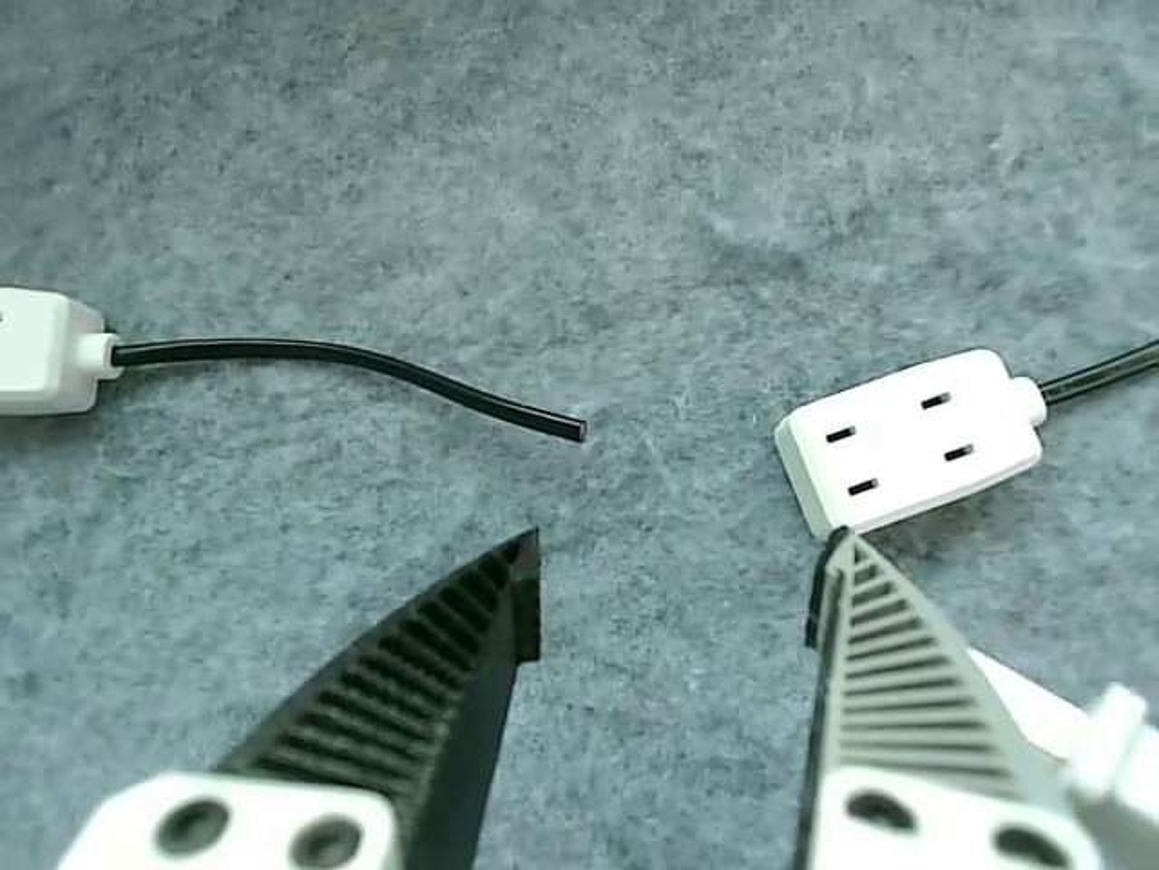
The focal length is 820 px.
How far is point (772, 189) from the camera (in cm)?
19.6
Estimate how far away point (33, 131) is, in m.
0.222
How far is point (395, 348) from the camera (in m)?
0.198
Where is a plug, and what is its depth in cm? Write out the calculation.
Location: (891, 448)
Endpoints: (792, 484), (1041, 394)
Apparent span = √((1041 − 792)² + (484 − 394)²) = 265 px
Real span ≈ 5.4 cm
Distance = focal length × real span ÷ apparent span = 820 × 5.4 ÷ 265 = 16.7 cm
